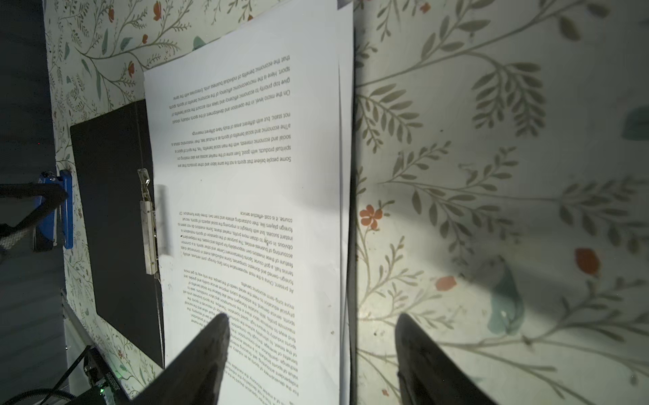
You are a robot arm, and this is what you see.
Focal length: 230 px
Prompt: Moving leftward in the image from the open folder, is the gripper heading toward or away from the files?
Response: away from

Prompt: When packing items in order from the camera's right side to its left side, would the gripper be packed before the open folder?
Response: yes

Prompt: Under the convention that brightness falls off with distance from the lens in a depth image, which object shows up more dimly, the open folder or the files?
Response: the open folder

